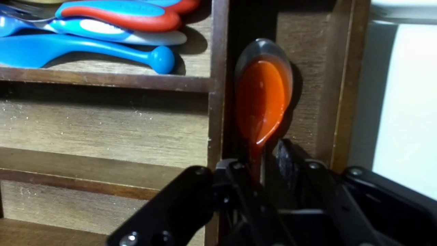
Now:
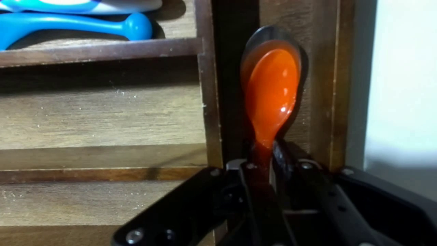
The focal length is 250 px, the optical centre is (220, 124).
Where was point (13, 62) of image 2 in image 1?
[49, 79]
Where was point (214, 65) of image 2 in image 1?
[223, 104]
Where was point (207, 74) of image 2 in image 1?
[215, 111]
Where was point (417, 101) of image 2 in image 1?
[425, 160]
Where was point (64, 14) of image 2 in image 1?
[100, 40]
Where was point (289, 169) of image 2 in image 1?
on the gripper
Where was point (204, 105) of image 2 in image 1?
[209, 139]
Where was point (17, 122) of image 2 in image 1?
[44, 127]
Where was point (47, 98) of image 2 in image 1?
[73, 109]
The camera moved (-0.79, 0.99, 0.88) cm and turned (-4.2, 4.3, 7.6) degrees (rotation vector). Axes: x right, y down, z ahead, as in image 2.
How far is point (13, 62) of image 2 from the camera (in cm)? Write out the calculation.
Same point in image 1: (49, 79)
Lens distortion: small
With the camera's turn undone = (49, 79) rotated by (4.2, -4.3, -7.6) degrees = (11, 83)
Shift in y = 83 - 62 = 21 px
Pixels from centre = 83 - 124 = -41 px
Depth = (focal length * move down - pixels from centre * move ahead) / shift = (250 * 0.99 - (-41) * 0.88) / 21 = (247.5 - (-36.08)) / 21 = 283.58 / 21 = 13.5 cm
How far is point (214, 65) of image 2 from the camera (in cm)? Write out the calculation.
Same point in image 1: (223, 104)
Lens distortion: small
With the camera's turn undone = (223, 104) rotated by (4.2, -4.3, -7.6) degrees = (200, 86)
Shift in y = 86 - 65 = 21 px
Pixels from centre = 86 - 124 = -38 px
Depth = (focal length * move down - pixels from centre * move ahead) / shift = (250 * 0.99 - (-38) * 0.88) / 21 = (247.5 - (-33.44)) / 21 = 280.94 / 21 = 13.4 cm
